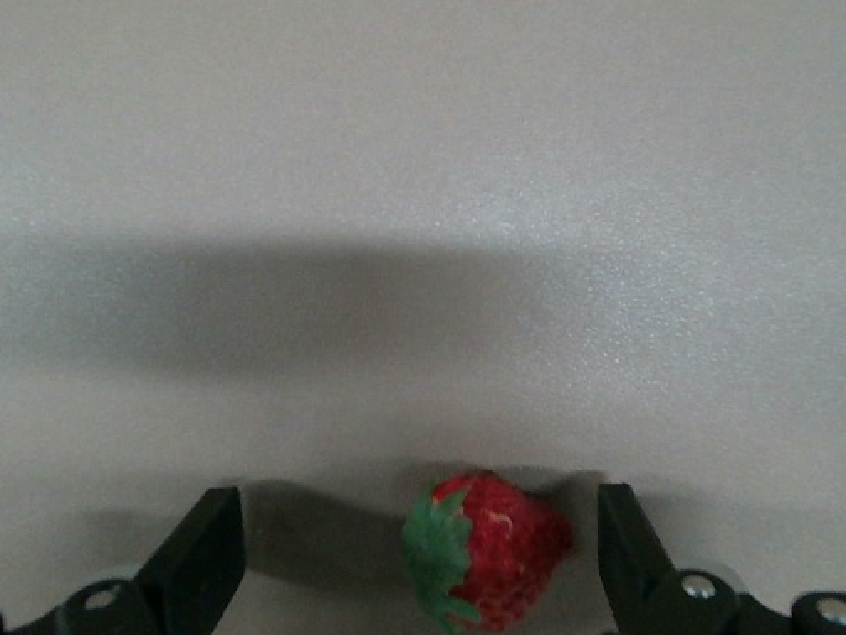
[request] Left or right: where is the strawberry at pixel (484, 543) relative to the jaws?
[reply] Right.
